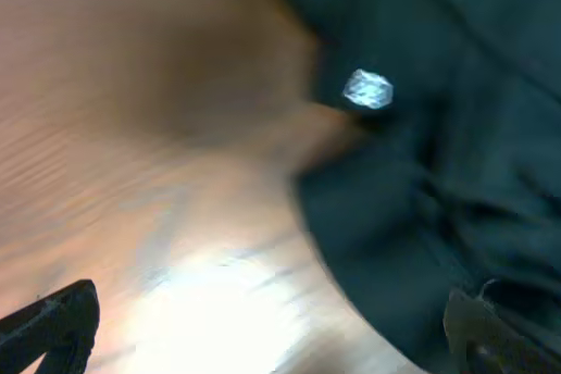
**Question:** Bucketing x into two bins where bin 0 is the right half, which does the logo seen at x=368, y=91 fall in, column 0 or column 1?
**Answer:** column 0

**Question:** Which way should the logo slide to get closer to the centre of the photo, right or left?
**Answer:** left

